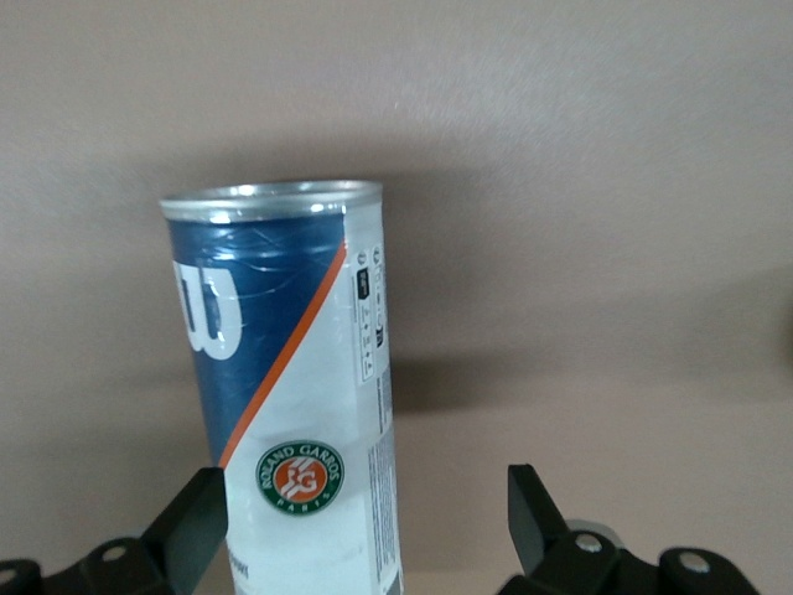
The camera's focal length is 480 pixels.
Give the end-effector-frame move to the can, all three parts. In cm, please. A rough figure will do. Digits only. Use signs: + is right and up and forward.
(-2, 2, 0)

